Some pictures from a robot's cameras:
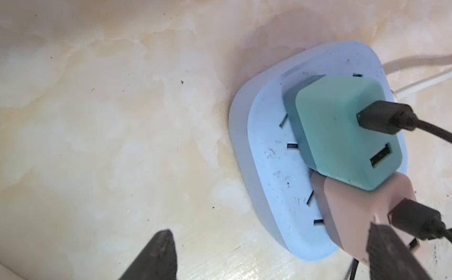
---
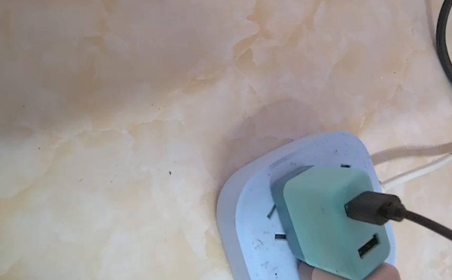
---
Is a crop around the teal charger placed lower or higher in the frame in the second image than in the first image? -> Lower.
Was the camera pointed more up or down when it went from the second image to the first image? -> Down.
